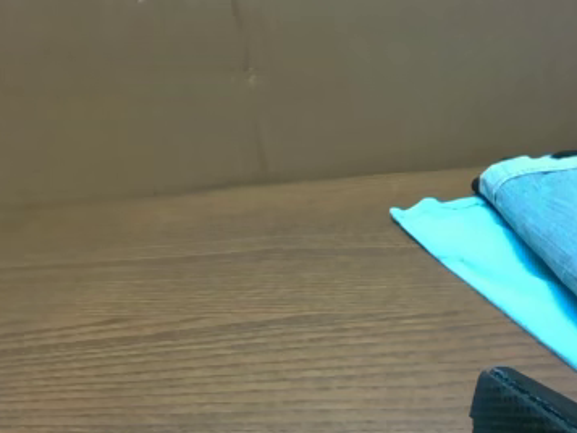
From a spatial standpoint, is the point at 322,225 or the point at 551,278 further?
the point at 322,225

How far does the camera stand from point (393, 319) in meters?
0.398

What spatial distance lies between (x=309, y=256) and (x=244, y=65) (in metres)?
0.234

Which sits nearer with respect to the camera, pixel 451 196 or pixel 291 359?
pixel 291 359

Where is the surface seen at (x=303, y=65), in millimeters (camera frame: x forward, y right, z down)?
(578, 15, -166)

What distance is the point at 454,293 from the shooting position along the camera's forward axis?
1.363 feet

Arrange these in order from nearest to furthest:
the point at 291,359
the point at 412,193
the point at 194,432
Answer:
the point at 194,432
the point at 291,359
the point at 412,193

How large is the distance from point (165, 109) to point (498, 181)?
36.4 cm

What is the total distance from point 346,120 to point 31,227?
0.410 metres

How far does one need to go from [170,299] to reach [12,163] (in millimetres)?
363

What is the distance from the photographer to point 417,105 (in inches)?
23.44

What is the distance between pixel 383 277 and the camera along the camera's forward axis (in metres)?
0.445

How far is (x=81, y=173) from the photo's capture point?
0.658m

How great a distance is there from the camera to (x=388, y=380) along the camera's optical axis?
0.346 m

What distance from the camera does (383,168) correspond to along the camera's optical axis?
2.088ft

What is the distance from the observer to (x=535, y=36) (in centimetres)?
55.5

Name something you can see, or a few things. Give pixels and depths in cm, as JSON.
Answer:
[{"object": "sky-blue garment", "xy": [505, 277], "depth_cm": 42.0}]

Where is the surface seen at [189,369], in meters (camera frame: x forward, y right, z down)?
(0.373, -0.071, 0.109)
